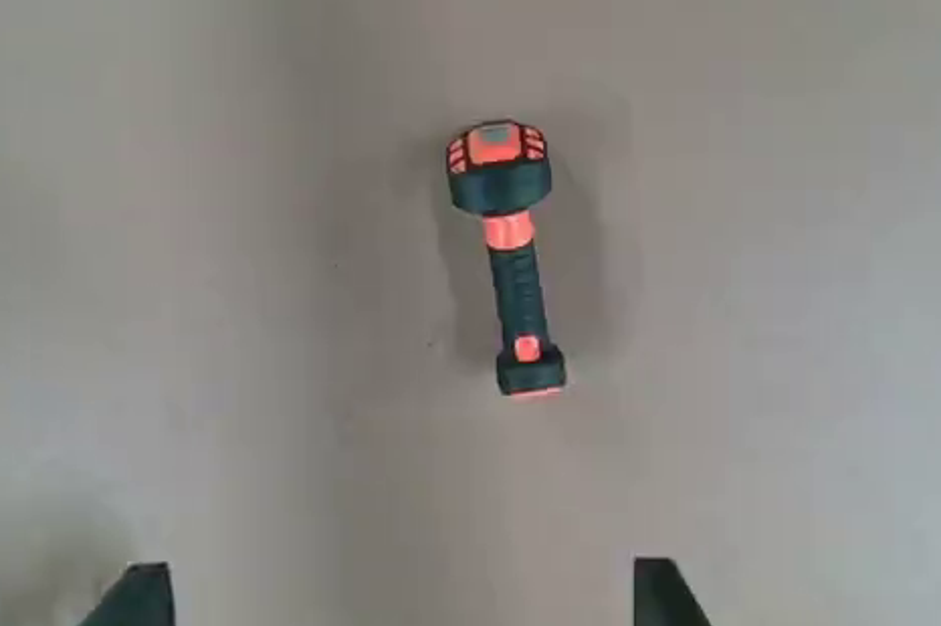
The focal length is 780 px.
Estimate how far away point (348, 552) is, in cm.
61.5
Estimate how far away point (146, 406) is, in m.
0.62
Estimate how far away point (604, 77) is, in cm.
57.3
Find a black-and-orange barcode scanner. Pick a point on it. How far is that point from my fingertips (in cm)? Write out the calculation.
Where the fingertips would meet: pixel (410, 564), depth ≈ 15.6 cm
Black-and-orange barcode scanner: pixel (497, 160), depth ≈ 51.2 cm
Ahead = object depth - fingertip depth = 51.2 - 15.6 = 35.6 cm
Right of the fingertips ≈ 3.8 cm
Down from the fingertips ≈ -13.9 cm
Total distance = √(ahead² + right² + down²) = √(35.6² + 3.8² + (-13.9)²) = 38.4 cm
